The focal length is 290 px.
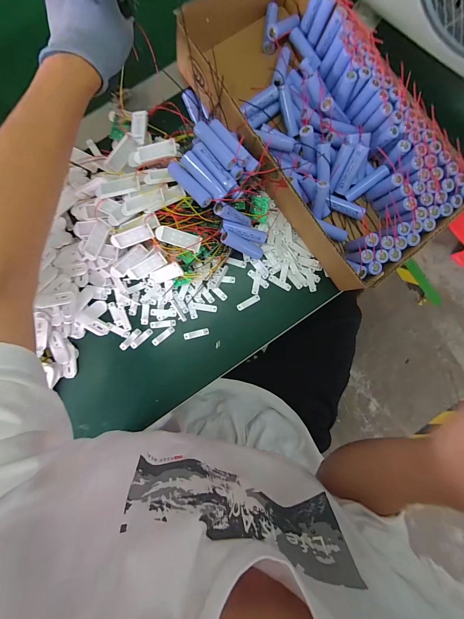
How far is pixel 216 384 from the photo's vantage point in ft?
1.95

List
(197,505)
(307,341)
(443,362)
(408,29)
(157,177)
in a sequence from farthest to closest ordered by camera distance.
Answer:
(443,362) → (307,341) → (408,29) → (157,177) → (197,505)

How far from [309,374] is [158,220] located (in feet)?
1.62

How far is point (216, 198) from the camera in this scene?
0.35 meters

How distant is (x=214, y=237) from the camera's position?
393mm

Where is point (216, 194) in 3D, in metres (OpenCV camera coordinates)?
(-0.019, -0.142, 0.352)

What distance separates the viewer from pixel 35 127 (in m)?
0.25

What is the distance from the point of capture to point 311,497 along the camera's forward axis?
335 millimetres

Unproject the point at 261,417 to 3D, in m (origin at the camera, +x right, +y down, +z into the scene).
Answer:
(0.055, 0.202, 0.535)

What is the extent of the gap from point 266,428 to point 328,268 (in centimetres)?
30.2

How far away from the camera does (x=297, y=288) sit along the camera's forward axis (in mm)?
441

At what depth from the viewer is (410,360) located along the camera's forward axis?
45.15 inches

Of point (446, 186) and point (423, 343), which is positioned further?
point (423, 343)

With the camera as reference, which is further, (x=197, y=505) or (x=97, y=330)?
(x=97, y=330)

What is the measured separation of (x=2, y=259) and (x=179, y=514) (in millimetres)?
254

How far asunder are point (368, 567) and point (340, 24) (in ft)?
2.04

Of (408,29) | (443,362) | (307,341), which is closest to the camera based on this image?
(408,29)

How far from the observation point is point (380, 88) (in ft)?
1.24

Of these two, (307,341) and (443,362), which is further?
(443,362)

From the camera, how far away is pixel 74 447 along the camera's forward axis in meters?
0.24

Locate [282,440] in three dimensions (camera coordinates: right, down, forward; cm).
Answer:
(8.9, 23.3, 50.9)

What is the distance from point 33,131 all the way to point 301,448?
1.883ft

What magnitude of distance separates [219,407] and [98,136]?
1.605 feet
